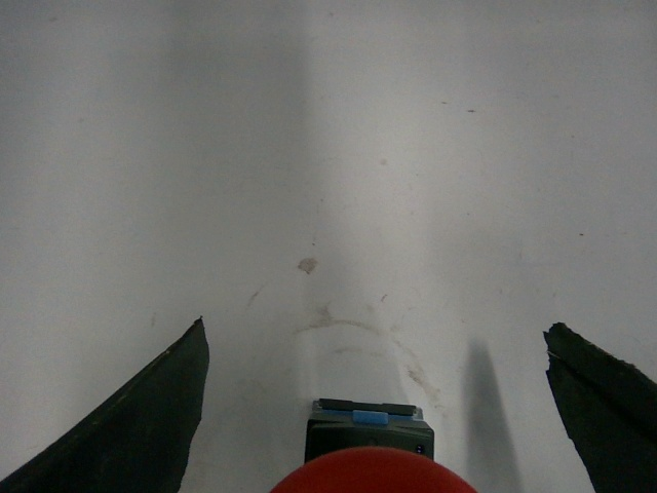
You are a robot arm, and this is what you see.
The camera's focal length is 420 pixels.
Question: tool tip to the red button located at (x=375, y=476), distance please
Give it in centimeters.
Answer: 3.7 centimeters.

